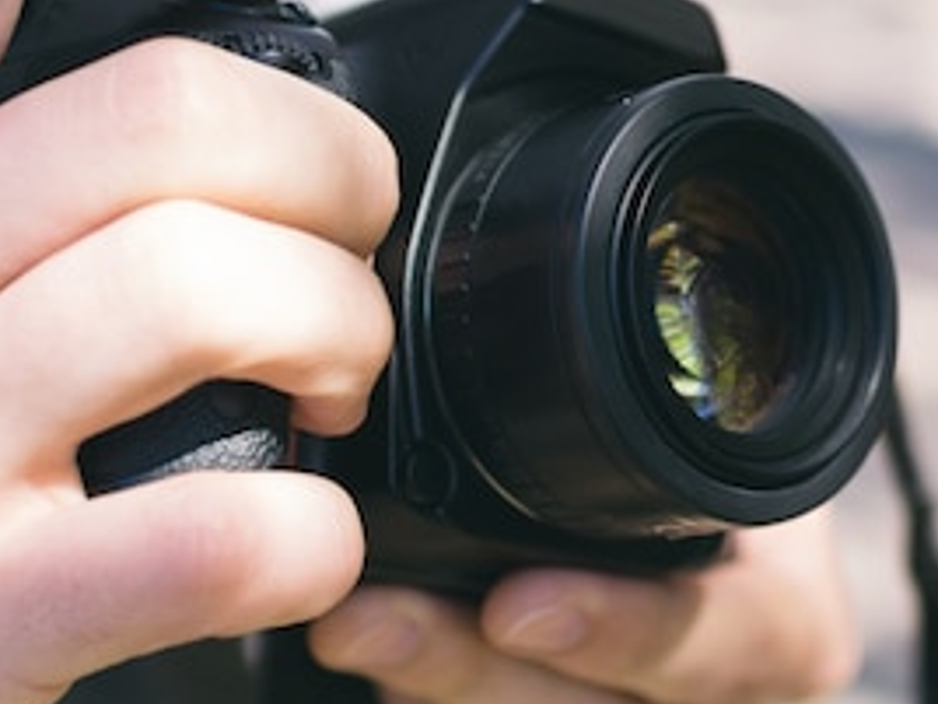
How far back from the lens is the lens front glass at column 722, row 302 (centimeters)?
54.5
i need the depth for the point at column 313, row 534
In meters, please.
0.450
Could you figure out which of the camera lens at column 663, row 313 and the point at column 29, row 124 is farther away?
camera lens at column 663, row 313
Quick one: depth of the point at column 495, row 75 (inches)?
21.1
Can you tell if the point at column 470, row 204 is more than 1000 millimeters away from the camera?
Nope
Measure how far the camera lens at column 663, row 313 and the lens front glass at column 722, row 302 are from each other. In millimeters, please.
14
